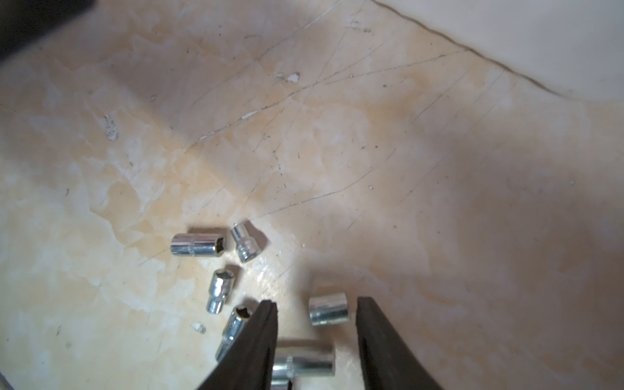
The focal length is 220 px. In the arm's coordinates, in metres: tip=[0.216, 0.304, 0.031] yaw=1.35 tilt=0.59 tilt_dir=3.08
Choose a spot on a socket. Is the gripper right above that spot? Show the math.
Socket: at (329, 309)
Spot straight below the gripper: (317, 304)
Error right in the picture ≈ 0.007 m
Error up in the picture ≈ -0.002 m
Picture right, in the arm's axes = (cos(yaw), sin(yaw)) = (cos(1.35), sin(1.35)) = (0.219, 0.976)
Picture up, in the arm's axes = (-sin(yaw), cos(yaw)) = (-0.976, 0.219)
Move = error right × picture right + error up × picture up = 0.007 × (0.219, 0.976) + (-0.002) × (-0.976, 0.219) = (0.003, 0.006) m
Target = tip + move = (0.216, 0.304) + (0.003, 0.006) = (0.219, 0.310) m
Distance to move = √(0.003² + 0.006²) = 0.007 m
Lined up (within 0.02 m)? 0.007 < 0.02, so yes
